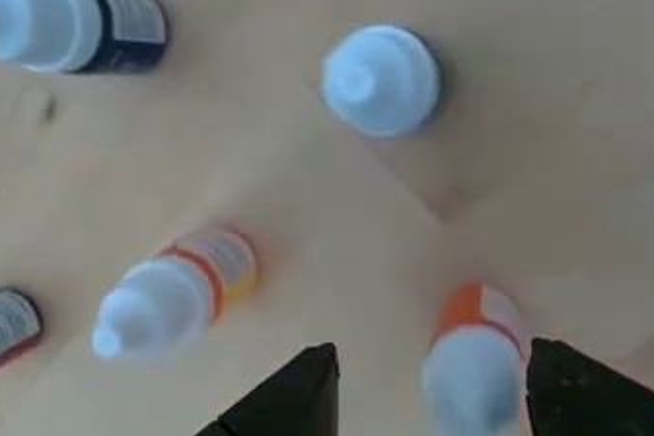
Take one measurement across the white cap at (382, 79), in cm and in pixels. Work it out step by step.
Real size ≈ 1.7 cm
Edge pixels: (382, 26), (382, 137)
Size in the image = 137 − 26 = 111 px
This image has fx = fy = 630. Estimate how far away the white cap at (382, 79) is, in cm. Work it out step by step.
Distance = focal length × real size / size in the image = 630 × 1.7 / 111 = 9.6 cm
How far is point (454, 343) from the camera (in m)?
0.114
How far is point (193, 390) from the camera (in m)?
0.165
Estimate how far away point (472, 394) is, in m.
0.108
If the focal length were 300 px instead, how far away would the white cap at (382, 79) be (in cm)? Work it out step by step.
Distance = focal length × real size / size in the image = 300 × 1.7 / 111 = 4.6 cm
